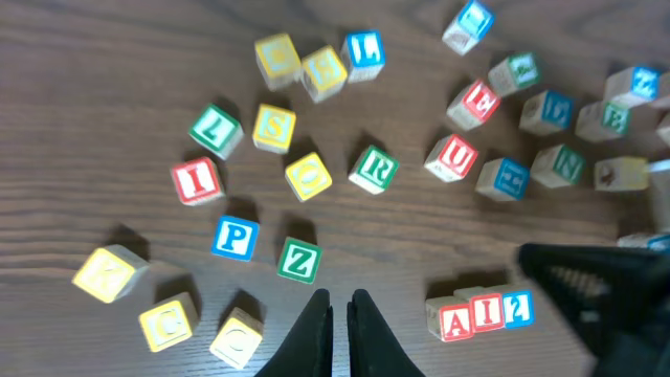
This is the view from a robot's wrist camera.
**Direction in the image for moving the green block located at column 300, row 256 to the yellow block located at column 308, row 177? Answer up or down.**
up

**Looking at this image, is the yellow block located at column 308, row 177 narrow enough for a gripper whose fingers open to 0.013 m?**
No

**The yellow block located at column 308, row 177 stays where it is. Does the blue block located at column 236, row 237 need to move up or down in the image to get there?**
up

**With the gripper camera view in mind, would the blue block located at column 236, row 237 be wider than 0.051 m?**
No

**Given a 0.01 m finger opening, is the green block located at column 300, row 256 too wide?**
Yes

